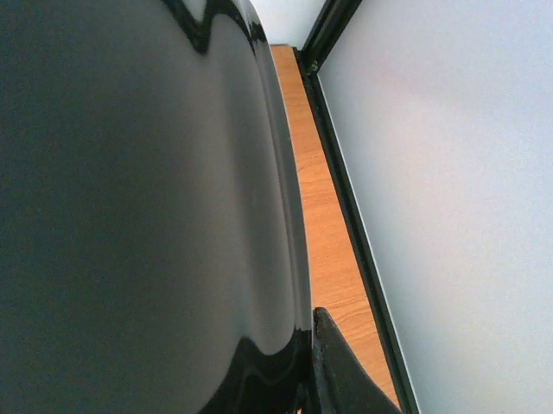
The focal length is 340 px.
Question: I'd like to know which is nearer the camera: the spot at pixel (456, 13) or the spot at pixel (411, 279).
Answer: I'd say the spot at pixel (456, 13).

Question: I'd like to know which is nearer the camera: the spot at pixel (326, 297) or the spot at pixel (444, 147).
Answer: I'd say the spot at pixel (444, 147).

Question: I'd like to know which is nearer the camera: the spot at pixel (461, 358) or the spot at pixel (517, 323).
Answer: I'd say the spot at pixel (517, 323).

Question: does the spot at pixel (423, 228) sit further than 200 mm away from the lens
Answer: yes

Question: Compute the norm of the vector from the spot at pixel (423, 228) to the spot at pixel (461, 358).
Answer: About 149 mm apart.

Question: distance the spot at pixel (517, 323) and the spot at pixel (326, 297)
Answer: Approximately 191 mm.

